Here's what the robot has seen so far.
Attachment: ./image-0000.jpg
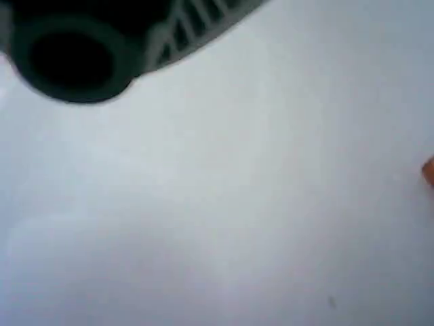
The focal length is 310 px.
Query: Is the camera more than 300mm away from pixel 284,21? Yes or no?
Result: no
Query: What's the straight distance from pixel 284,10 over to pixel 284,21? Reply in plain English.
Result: Going straight from pixel 284,10 to pixel 284,21 covers 5mm.
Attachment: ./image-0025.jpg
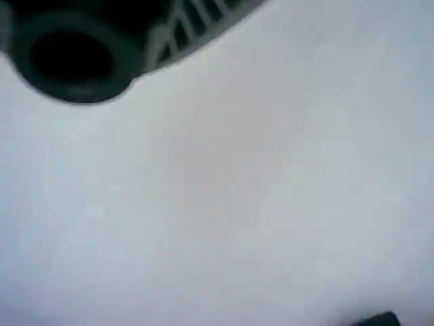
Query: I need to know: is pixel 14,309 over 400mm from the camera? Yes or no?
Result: no
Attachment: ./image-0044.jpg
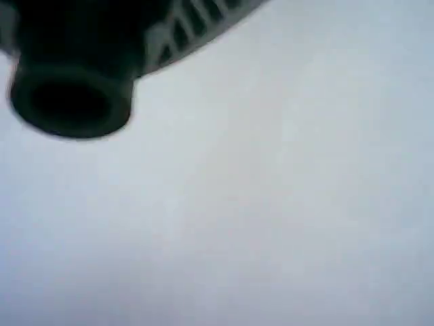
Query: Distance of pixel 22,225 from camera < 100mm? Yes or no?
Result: no
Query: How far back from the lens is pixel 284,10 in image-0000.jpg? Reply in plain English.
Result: Relative to the camera, pixel 284,10 in image-0000.jpg sits at a depth of 154mm.
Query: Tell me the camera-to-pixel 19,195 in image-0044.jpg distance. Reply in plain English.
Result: Measured from the camera, pixel 19,195 in image-0044.jpg is 228mm away.
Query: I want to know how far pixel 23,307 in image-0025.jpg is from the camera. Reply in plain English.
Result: Seen from the camera, pixel 23,307 in image-0025.jpg lies at a depth of 247mm.
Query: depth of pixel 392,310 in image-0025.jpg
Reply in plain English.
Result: Pixel 392,310 in image-0025.jpg has a depth from the camera of 249mm.
